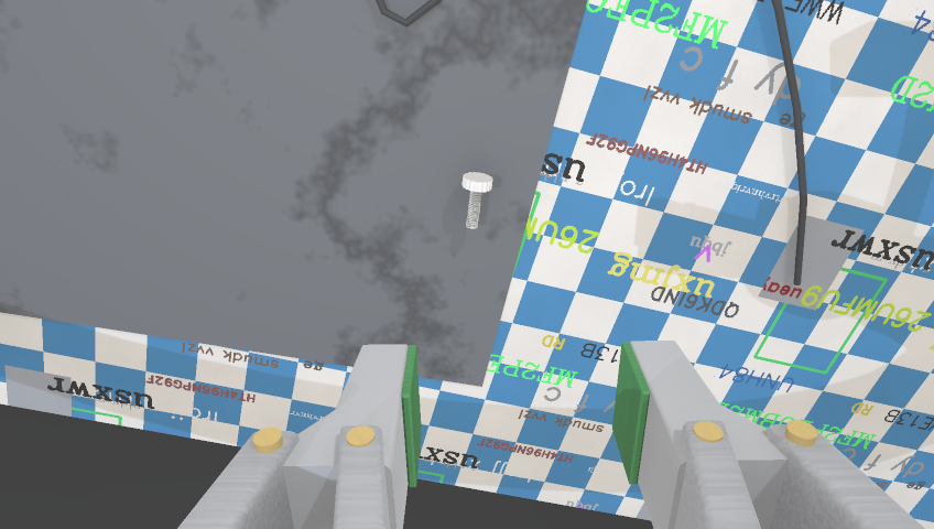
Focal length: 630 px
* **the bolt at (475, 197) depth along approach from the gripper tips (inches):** 6.9
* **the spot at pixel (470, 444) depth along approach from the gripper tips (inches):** 7.4
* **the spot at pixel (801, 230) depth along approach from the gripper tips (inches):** 7.2
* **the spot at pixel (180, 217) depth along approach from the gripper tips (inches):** 7.2
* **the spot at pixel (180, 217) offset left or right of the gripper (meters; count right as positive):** -0.153
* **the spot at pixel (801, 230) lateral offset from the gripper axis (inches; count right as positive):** +6.3
